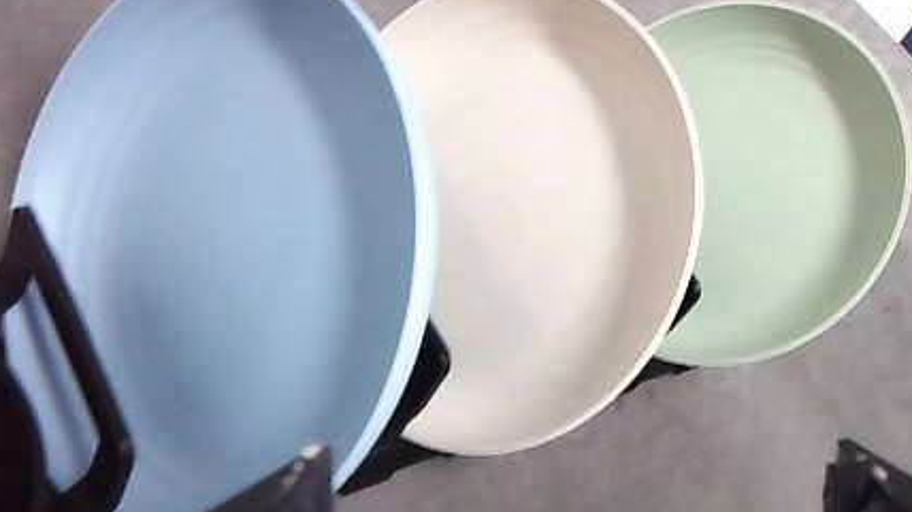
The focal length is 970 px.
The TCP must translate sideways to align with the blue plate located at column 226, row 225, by 0.131 m left.
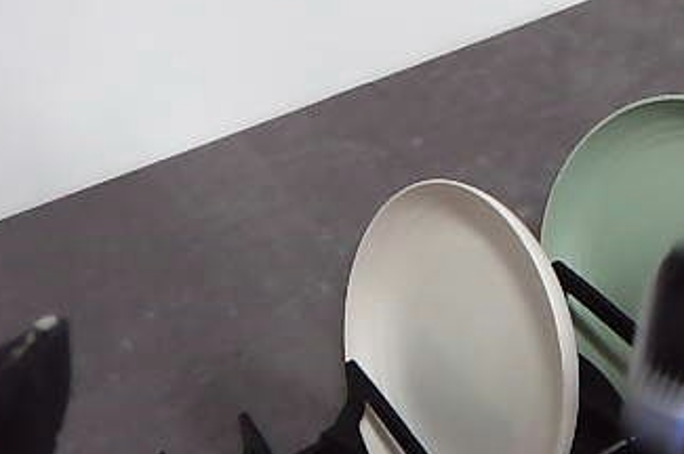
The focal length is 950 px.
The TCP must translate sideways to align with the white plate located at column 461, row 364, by 0.043 m right.
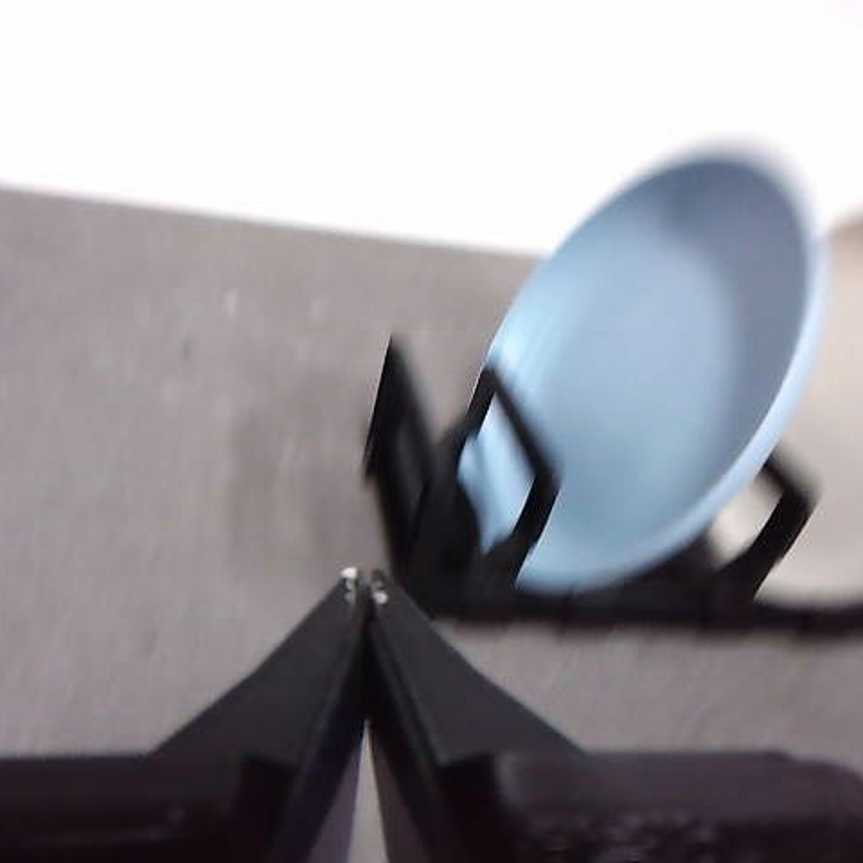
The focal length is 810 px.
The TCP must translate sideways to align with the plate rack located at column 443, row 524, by 0.032 m right.
